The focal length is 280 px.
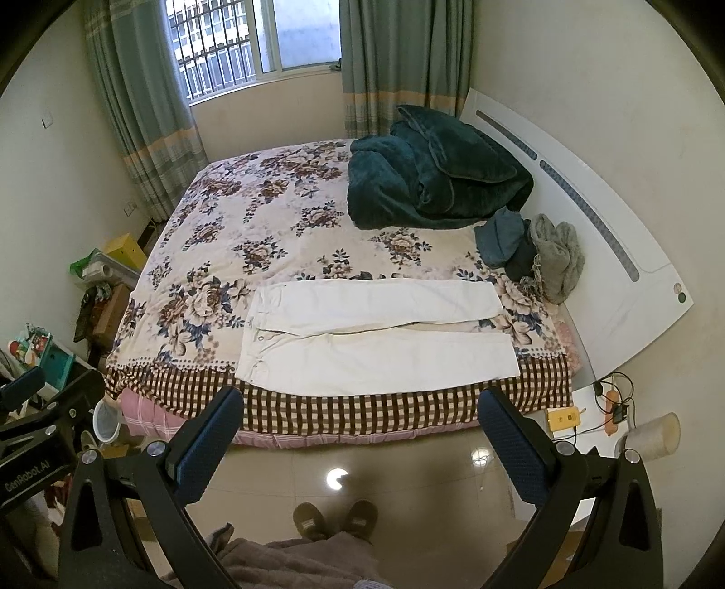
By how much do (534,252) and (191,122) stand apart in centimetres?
240.5

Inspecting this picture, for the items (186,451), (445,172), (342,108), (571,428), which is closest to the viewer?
(186,451)

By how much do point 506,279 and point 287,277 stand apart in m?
0.866

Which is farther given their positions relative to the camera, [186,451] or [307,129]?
[307,129]

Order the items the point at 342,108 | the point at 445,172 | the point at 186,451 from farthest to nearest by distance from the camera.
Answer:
the point at 342,108 > the point at 445,172 > the point at 186,451

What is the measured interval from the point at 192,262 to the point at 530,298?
1.447 m

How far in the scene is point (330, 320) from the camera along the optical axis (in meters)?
0.911

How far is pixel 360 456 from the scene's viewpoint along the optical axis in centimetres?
108.8

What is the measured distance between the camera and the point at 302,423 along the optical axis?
2.439ft

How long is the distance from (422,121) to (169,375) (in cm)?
156.5

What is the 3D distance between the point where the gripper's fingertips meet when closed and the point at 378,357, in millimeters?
724

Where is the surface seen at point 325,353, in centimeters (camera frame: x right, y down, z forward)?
(-10.4, 14.8, 84.2)

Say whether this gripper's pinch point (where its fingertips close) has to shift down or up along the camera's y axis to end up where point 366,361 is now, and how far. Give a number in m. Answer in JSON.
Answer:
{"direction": "down", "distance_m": 0.134}

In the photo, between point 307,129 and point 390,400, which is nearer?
point 390,400

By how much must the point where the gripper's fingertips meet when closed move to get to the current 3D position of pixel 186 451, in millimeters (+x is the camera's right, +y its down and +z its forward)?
(-74, 25, -40)

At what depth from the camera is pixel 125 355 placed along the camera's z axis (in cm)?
82.5

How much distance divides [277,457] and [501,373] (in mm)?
980

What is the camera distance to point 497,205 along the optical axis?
45.01 inches

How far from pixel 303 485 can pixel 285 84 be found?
7.902 ft

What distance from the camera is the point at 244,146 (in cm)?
184.5

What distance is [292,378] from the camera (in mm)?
791

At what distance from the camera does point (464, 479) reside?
3.295 ft

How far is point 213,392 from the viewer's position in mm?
750

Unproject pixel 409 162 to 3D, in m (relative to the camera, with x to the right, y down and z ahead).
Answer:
(0.225, -0.642, 1.134)

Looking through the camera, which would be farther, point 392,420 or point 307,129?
point 307,129

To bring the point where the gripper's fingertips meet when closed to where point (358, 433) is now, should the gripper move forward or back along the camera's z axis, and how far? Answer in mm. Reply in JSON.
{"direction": "forward", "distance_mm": 623}

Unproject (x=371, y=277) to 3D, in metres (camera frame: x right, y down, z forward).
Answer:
(0.042, -0.101, 1.024)
